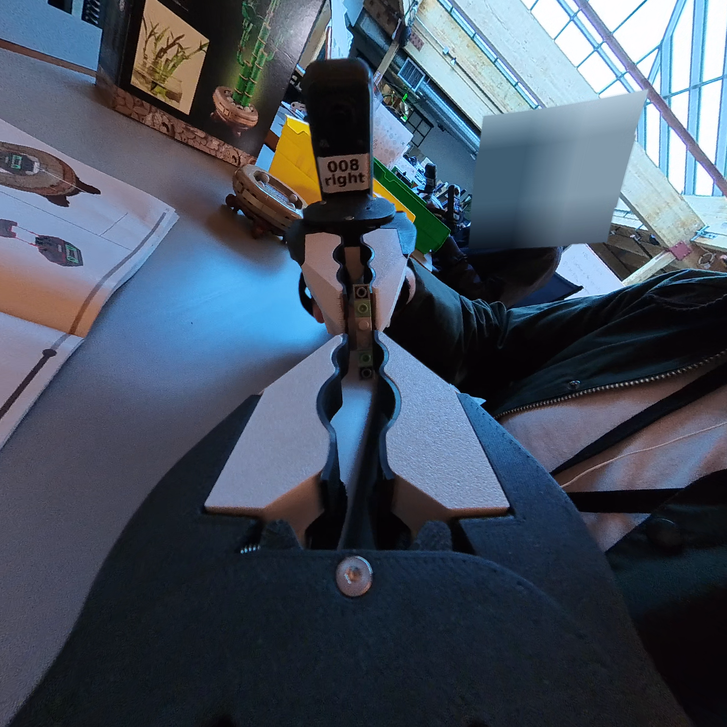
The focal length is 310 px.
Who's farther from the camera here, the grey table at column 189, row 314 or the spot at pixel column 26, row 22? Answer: The spot at pixel column 26, row 22 is further.
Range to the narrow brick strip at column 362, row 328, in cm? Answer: 15.1 cm.
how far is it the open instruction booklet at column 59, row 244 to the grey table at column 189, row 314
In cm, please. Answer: I'd say 7.8 cm.
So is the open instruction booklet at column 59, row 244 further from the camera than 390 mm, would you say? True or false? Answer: False.
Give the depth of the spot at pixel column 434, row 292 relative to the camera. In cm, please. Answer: The depth is 36.2 cm.
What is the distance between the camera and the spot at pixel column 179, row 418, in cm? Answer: The spot at pixel column 179, row 418 sits about 17.5 cm away.
